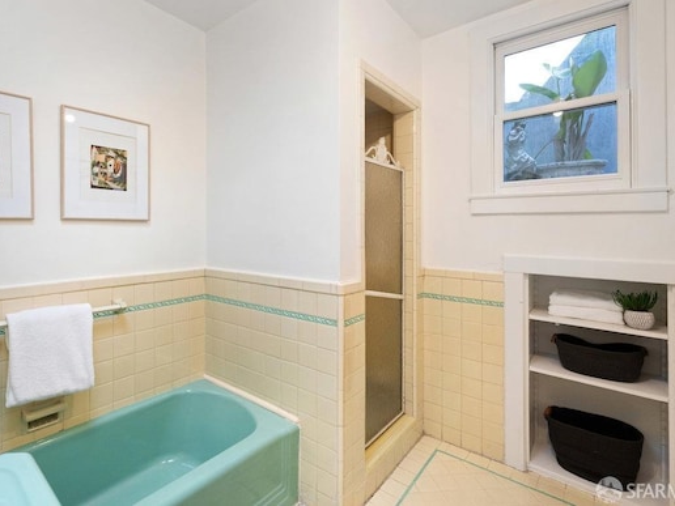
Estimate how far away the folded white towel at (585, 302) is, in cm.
175.2
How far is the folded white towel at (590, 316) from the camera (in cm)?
171.8
